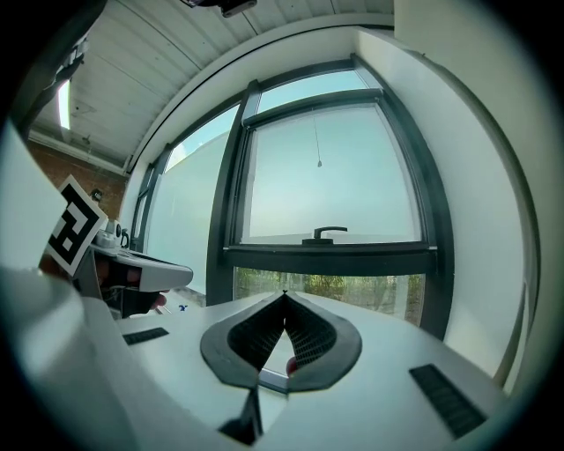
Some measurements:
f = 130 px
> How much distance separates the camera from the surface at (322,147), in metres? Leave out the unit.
0.593
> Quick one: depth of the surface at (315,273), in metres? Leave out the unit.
0.441
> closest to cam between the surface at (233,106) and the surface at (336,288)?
surface at (336,288)
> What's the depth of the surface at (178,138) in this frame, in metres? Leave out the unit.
1.442
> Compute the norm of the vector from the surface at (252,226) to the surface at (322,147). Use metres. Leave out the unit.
0.531
